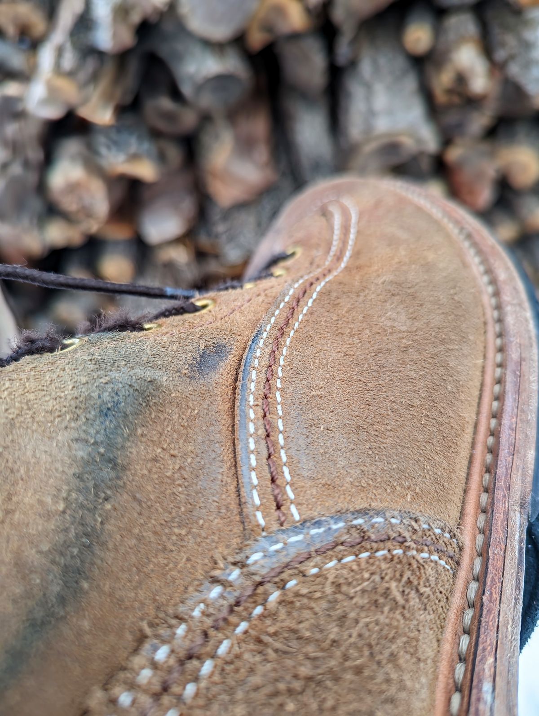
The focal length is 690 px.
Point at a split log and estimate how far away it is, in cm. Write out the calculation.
Pixel: (382, 103)
Edges: (378, 23), (386, 167)
Size in the image = √((386 - 378)² + (167 - 23)²) = 144 px
True size ≈ 19.0 cm
Depth = focal length · true size / size in the image = 690 · 19.0 / 144 = 91.0 cm
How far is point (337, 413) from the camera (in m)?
0.521
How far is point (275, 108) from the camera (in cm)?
98.1
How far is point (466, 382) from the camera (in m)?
0.595
